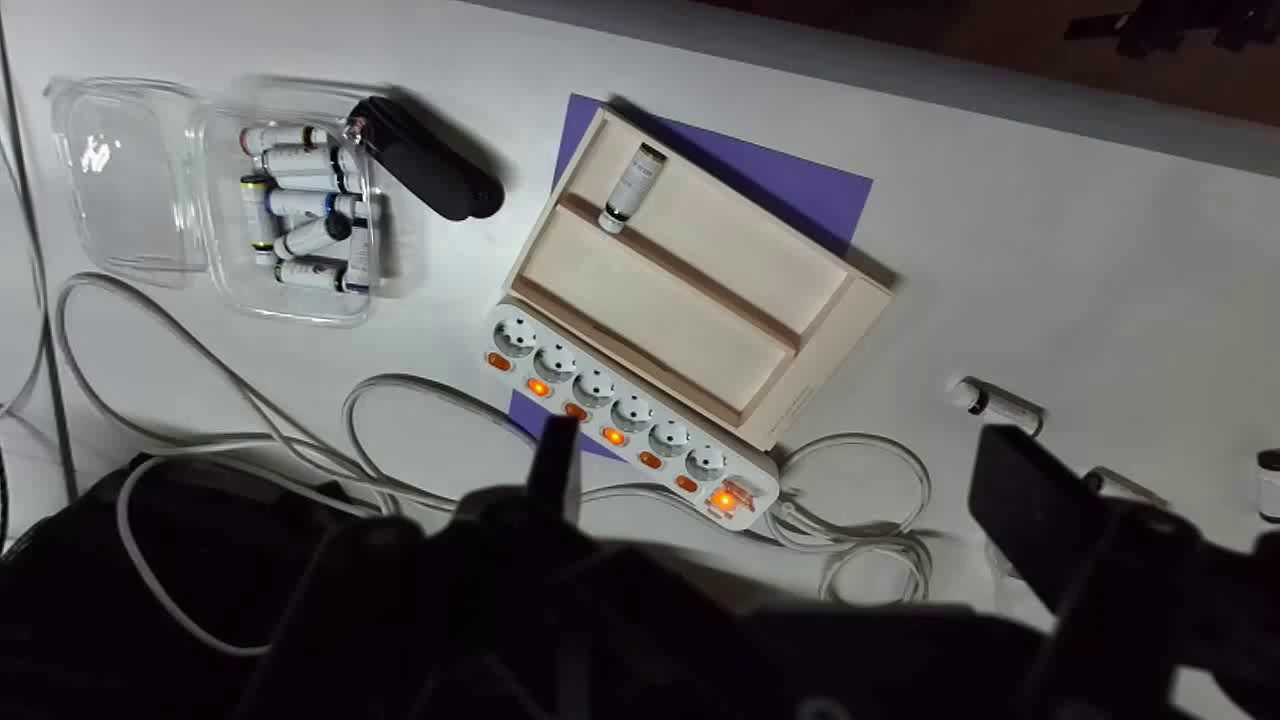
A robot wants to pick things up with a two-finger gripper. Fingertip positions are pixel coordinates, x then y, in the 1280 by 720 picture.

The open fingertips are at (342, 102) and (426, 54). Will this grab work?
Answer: No

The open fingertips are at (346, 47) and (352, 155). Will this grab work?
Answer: No

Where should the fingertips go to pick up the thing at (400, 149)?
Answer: [[406, 197], [443, 115]]

